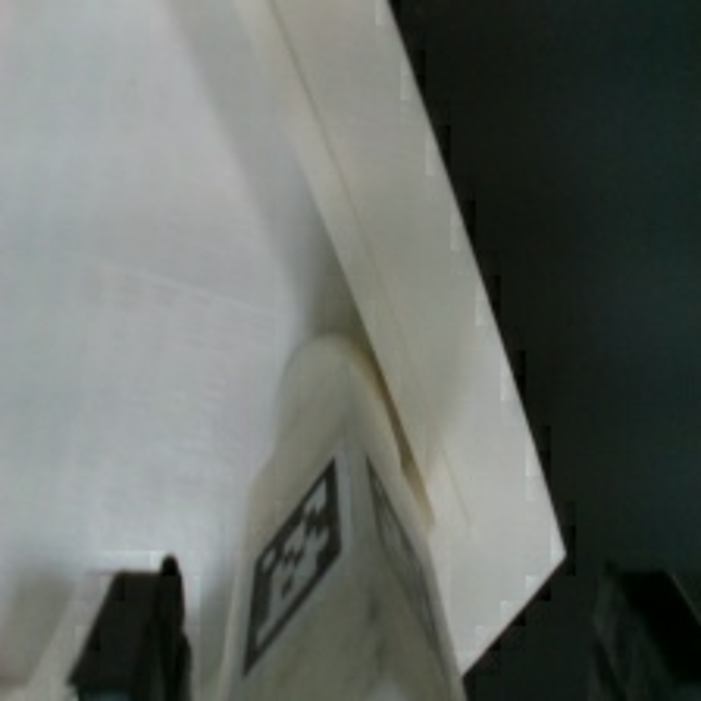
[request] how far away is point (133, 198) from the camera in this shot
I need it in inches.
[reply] Its depth is about 5 inches.
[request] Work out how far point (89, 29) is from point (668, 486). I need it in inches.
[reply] It comes to 7 inches.
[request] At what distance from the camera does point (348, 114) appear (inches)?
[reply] Looks like 4 inches.
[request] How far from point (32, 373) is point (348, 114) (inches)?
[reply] About 4 inches, straight-line.
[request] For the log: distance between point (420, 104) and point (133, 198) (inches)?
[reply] That's roughly 3 inches.
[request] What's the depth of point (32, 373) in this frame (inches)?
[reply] Around 5 inches.
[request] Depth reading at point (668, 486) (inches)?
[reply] It's roughly 7 inches from the lens.
